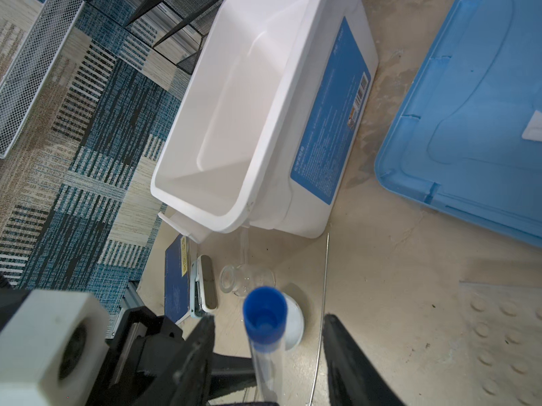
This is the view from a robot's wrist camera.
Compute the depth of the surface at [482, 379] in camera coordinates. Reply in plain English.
The depth is 7.5 in.
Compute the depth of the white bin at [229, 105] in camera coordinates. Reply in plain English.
The depth is 15.5 in.
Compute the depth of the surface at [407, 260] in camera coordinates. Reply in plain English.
The depth is 9.8 in.
